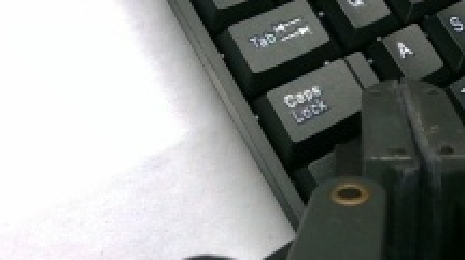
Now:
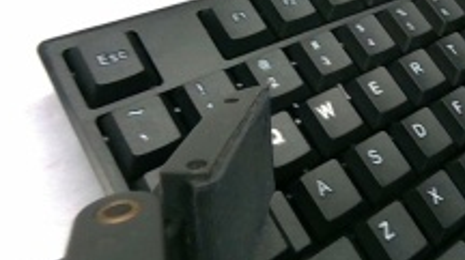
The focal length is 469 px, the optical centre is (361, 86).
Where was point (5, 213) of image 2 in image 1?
[100, 66]
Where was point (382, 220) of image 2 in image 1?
[464, 85]
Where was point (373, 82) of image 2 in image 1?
out of view
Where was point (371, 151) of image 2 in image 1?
[453, 18]
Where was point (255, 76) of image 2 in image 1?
out of view
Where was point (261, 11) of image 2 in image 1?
out of view
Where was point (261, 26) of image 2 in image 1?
out of view
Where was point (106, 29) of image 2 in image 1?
out of view
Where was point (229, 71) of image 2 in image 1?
out of view
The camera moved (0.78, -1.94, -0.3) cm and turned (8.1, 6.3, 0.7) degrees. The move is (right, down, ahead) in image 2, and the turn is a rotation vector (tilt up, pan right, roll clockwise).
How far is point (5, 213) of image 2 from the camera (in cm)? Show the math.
Match in image 1: (100, 66)
Lens distortion: too large to triangulate
Depth by eye ~ 11.4 cm
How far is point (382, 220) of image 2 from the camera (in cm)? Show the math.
Match in image 1: (464, 85)
Lens distortion: small
With the camera's turn undone = (464, 85) rotated by (-8.1, -6.3, -0.7) degrees = (412, 150)
Shift in y = 150 - 220 = -70 px
Pixels from centre = 150 - 86 = 64 px
Depth = (focal length * move down - pixels from centre * move ahead) / shift = (469 * (-1.94) - 64 * (-0.3)) / (-70) = (-909.86 - (-19.2)) / (-70) = -890.66 / (-70) = 12.7 cm
